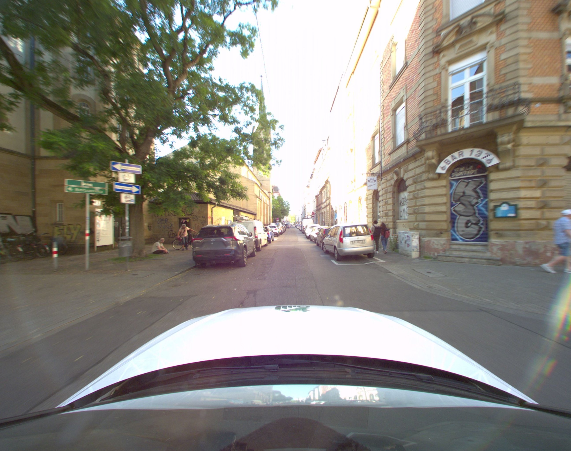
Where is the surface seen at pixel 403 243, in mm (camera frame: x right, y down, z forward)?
(5259, 863, 9819)

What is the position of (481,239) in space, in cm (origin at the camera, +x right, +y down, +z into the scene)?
(715, 54, 797)

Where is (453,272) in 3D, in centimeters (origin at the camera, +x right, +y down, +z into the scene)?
(504, 147, 657)

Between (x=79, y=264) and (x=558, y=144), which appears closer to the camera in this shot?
(x=558, y=144)

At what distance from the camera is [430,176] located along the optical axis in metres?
8.63

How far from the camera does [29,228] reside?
36.8ft

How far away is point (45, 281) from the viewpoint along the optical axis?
606 cm

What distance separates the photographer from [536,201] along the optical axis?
7.01 meters

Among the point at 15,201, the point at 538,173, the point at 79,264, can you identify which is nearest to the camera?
the point at 538,173

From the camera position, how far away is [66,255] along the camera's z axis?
10924 mm

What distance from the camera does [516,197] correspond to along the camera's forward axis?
708 centimetres

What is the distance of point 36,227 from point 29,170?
292cm

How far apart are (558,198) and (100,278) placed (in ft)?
49.2

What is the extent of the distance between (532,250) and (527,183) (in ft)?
7.04

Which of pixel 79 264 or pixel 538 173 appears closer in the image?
pixel 538 173

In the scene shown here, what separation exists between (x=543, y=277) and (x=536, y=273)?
54cm

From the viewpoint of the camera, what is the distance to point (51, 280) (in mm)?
6098

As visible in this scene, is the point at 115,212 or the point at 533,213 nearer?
the point at 533,213

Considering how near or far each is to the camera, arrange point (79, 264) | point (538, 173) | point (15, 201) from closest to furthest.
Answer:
point (538, 173), point (79, 264), point (15, 201)

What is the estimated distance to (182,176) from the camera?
343 inches

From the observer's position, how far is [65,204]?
11.4 metres

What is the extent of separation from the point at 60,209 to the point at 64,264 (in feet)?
18.4

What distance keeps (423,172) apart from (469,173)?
4.92 feet
